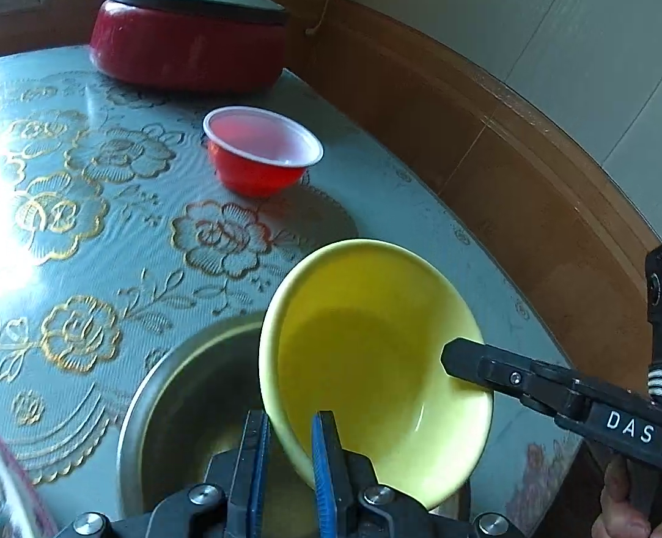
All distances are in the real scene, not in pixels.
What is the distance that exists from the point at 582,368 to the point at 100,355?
1245mm

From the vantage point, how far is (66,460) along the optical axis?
0.14 metres

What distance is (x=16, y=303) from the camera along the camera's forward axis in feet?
0.61

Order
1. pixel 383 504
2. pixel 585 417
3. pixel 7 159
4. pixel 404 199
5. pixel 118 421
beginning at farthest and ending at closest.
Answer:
pixel 404 199 > pixel 7 159 > pixel 118 421 > pixel 585 417 > pixel 383 504

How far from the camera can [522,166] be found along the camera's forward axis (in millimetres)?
1008

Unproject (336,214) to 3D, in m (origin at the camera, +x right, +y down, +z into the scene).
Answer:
(0.006, -0.056, 0.389)

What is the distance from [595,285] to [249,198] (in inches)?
40.09

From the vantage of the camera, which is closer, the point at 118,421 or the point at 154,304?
the point at 118,421

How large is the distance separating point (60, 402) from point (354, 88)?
59.00 inches

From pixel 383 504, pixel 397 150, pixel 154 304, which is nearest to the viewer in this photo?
pixel 383 504

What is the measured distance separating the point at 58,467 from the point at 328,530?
16.9cm

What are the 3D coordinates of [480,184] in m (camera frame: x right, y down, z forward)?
(0.485, -0.281, 1.132)

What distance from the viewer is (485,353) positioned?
157 mm

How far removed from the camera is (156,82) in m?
0.43

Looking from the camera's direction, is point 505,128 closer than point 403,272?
No

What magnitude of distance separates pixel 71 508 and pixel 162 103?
46.8 centimetres

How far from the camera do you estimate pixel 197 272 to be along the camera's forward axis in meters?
0.27

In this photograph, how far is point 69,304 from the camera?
0.20 m

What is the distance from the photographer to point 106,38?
0.38 metres

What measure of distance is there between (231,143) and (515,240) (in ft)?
3.27

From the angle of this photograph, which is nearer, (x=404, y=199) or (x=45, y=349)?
(x=45, y=349)

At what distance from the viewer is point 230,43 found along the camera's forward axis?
43.2 centimetres

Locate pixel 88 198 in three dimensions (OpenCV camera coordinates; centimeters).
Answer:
(-20.5, -6.8, 27.2)
